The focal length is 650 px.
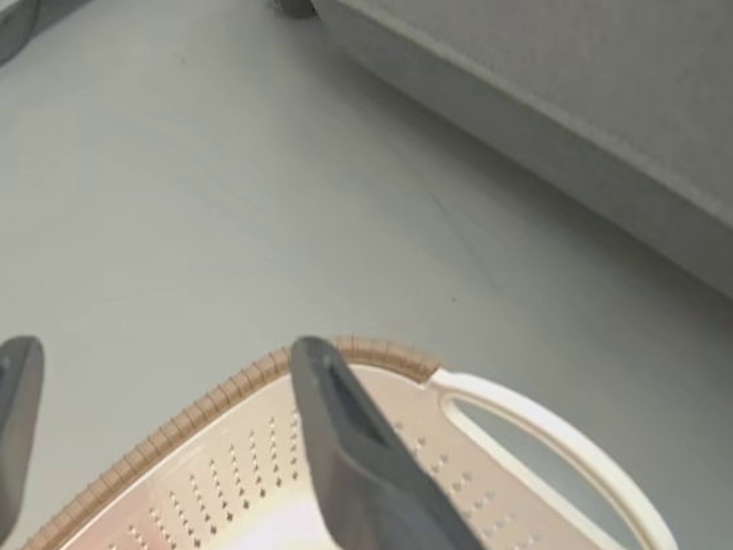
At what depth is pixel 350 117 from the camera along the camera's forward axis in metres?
0.601

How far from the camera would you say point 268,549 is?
38.3cm

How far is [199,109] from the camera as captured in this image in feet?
1.939

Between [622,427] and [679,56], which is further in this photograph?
[622,427]

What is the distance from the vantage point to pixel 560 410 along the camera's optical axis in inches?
18.59

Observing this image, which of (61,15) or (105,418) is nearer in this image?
(105,418)

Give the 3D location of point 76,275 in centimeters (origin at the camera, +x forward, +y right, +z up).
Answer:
(48.1, -22.6, 0.2)

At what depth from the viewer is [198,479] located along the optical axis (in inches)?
12.04

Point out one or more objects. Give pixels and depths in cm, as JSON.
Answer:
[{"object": "basket", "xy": [161, 449], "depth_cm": 26.2}]

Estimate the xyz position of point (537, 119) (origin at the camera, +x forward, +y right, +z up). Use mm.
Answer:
(459, 104, 98)

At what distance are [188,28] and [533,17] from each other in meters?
0.375

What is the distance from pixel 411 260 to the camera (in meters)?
0.525

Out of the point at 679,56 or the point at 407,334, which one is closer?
the point at 679,56

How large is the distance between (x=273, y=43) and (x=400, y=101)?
141 millimetres

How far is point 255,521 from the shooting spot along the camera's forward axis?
38.4 cm

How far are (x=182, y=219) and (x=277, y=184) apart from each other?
0.283ft

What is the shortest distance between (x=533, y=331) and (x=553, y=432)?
0.239 m

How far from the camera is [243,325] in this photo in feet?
1.564
